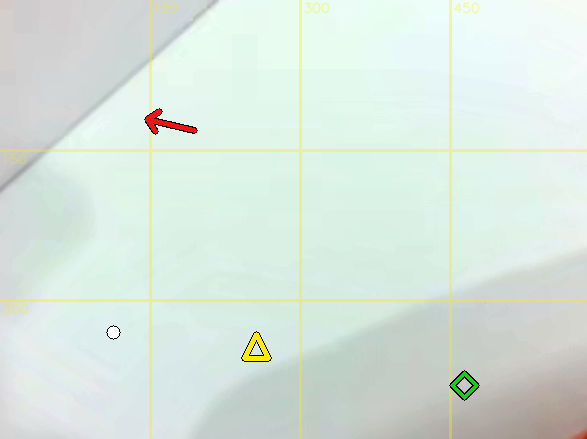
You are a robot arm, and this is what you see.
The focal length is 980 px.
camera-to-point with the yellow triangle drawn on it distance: 29.8 centimetres
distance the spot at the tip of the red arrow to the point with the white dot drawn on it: 7.1 centimetres
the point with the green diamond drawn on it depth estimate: 30.4 centimetres
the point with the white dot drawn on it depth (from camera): 29.3 centimetres
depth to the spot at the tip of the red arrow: 31.7 centimetres
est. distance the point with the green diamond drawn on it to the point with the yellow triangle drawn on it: 6.4 centimetres
